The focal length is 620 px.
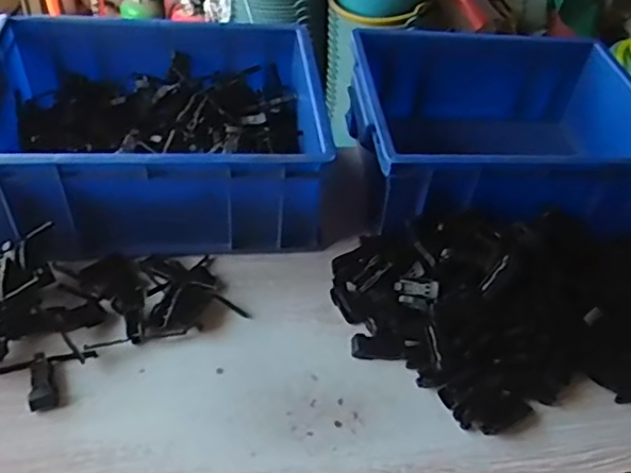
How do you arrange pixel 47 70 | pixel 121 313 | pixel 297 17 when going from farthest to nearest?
1. pixel 297 17
2. pixel 47 70
3. pixel 121 313

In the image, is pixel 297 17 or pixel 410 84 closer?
pixel 410 84

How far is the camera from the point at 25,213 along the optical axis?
57.1 cm

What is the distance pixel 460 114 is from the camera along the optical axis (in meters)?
0.838

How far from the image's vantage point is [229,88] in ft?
2.421

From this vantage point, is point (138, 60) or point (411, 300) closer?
point (411, 300)

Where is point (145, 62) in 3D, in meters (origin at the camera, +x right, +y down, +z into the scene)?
(-0.199, -0.204, 0.733)

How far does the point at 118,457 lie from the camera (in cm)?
48.6

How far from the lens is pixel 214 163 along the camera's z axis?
55.7 cm

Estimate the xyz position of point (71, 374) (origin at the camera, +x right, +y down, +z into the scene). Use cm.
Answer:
(-20.4, 11.6, 53.2)

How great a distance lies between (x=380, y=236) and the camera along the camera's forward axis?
2.126 feet

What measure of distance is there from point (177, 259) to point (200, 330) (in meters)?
0.092

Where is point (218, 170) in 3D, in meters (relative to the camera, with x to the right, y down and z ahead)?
(-0.087, -0.060, 0.562)

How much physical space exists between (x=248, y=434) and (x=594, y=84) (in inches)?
23.86

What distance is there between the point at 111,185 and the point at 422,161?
28.6cm

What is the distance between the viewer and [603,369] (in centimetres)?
56.3

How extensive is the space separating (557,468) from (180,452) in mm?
308

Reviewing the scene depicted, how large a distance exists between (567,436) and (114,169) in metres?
0.459

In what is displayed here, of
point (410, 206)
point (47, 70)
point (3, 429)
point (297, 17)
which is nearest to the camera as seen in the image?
point (3, 429)

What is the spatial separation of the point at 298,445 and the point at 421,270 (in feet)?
0.675

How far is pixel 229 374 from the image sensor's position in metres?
0.544

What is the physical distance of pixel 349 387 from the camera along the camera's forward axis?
54.3cm

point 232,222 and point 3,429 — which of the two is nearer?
point 3,429
